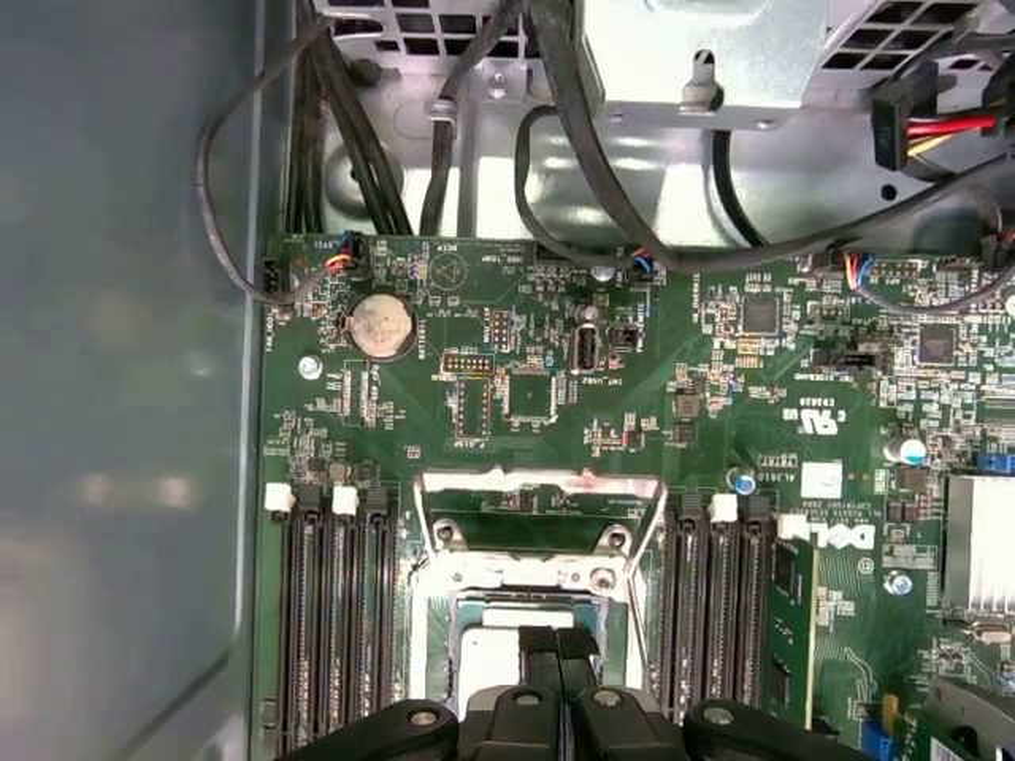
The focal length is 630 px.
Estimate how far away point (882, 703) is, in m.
0.204
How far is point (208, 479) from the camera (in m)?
0.180
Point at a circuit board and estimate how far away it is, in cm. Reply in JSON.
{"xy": [495, 400], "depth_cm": 20.5}
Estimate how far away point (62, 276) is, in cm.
11.9
